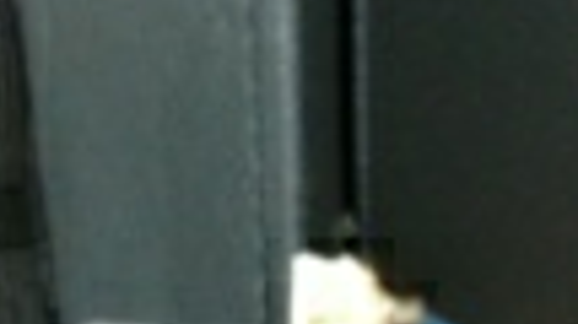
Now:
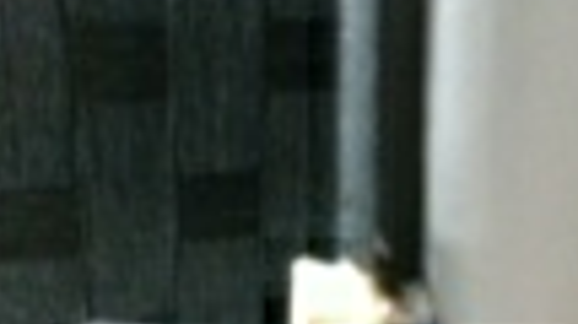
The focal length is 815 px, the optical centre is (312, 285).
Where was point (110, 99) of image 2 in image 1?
out of view
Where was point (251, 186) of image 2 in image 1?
out of view
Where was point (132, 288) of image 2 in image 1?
out of view
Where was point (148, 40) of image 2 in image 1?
out of view
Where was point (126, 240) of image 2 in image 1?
out of view
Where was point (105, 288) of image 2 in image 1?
out of view
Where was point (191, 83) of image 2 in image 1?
out of view
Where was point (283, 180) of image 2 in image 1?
out of view
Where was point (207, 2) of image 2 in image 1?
out of view
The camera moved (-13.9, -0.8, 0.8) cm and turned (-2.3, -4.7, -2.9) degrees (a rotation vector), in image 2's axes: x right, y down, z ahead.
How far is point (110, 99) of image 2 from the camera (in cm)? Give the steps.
Same point in image 1: out of view, so can't triangulate
Estimated depth ≈ 30.3 cm
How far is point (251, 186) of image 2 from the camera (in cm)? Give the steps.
Same point in image 1: out of view, so can't triangulate
Estimated depth ≈ 33.4 cm
